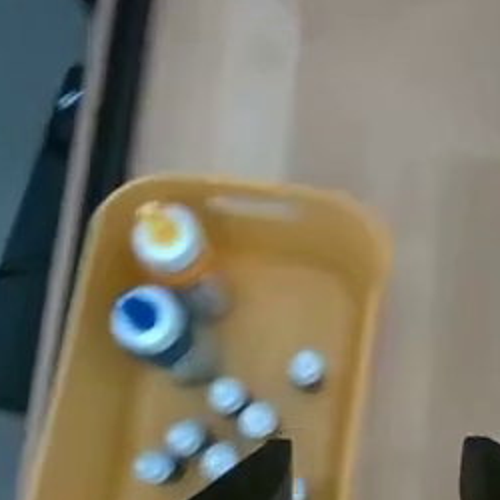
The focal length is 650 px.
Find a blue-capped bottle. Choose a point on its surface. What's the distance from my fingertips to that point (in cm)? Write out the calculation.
Where the fingertips would meet: pixel (380, 461), depth ≈ 11.0 cm
Blue-capped bottle: pixel (157, 333), depth ≈ 28.1 cm
Ahead = object depth − fingertip depth = 28.1 − 11.0 = 17.1 cm
Right of the fingertips ≈ -8.1 cm
Down from the fingertips ≈ -2.6 cm
Total distance = √(ahead² + right² + down²) = √(17.1² + (-8.1)² + (-2.6)²) = 19.1 cm
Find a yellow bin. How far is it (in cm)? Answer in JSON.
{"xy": [299, 241], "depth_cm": 35.3}
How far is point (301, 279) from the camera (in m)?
0.380
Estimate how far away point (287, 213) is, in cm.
33.0
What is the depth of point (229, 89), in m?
0.415
